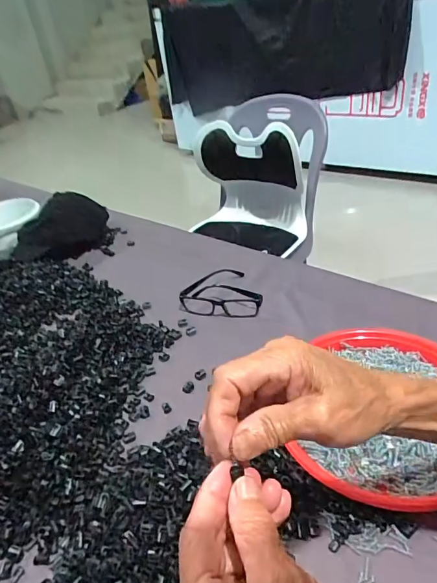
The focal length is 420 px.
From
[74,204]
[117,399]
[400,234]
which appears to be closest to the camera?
[117,399]

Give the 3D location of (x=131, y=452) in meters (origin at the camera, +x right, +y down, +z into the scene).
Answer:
(-0.100, 0.185, 0.482)

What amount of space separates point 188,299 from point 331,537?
0.392m

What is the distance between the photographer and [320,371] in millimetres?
225

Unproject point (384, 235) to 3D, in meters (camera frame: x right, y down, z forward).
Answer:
(0.839, -0.283, 2.109)

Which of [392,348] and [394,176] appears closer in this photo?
[392,348]

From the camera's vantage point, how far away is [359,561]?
1.205 ft

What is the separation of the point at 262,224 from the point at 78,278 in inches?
26.34

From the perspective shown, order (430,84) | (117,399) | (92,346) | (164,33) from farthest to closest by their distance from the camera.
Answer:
1. (164,33)
2. (430,84)
3. (92,346)
4. (117,399)

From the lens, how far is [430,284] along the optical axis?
1413 millimetres

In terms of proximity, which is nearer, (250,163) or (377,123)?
(250,163)

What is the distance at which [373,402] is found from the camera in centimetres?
23.1

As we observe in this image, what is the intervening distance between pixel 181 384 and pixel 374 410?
1.183 ft

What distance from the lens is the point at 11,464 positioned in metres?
0.443

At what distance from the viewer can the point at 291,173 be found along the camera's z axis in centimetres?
115.8

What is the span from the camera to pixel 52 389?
0.531 meters

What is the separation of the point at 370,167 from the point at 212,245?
1605 mm

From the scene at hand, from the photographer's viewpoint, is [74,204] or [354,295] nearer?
[354,295]

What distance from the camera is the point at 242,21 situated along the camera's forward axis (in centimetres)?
208.2

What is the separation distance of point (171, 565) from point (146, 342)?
32.3 cm

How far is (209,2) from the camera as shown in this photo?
1.873m

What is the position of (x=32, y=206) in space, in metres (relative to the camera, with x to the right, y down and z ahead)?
(-0.433, -0.198, 0.971)

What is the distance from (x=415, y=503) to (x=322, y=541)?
0.300 ft
